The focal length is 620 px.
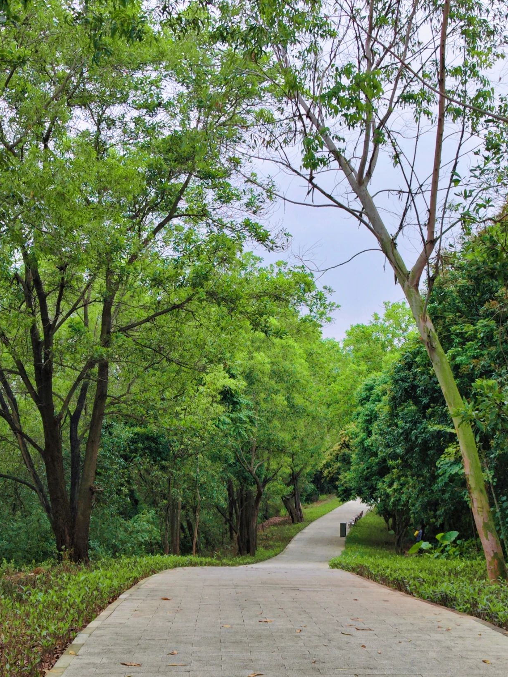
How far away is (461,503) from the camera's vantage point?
1762 cm

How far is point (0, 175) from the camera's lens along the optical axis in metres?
8.32

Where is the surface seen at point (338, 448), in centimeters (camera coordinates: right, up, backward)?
(448, -583, -3299)

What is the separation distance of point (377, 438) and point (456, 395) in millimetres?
11807

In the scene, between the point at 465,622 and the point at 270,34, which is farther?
the point at 270,34

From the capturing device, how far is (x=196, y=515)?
23249mm

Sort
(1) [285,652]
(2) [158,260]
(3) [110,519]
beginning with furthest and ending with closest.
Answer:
1. (3) [110,519]
2. (2) [158,260]
3. (1) [285,652]

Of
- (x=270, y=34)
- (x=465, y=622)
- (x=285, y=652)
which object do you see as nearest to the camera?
(x=285, y=652)

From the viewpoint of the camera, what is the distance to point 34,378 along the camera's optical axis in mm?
16363

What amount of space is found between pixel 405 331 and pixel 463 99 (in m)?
35.5

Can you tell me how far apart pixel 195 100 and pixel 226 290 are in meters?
3.75

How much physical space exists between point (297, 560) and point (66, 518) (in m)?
13.6

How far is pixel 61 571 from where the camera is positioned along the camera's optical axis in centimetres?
1027

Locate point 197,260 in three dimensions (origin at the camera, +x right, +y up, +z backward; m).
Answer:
(-1.19, 1.65, -13.20)

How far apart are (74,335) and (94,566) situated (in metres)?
4.55

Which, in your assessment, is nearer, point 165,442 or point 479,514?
point 479,514

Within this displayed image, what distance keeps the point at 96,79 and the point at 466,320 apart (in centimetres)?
944

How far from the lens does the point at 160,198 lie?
1390cm

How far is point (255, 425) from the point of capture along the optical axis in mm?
23936

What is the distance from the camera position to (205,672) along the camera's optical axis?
439cm

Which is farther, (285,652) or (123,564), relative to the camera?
(123,564)

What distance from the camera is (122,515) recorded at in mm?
21141

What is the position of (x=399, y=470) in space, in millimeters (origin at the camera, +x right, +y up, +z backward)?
(4537, -4119, -19464)
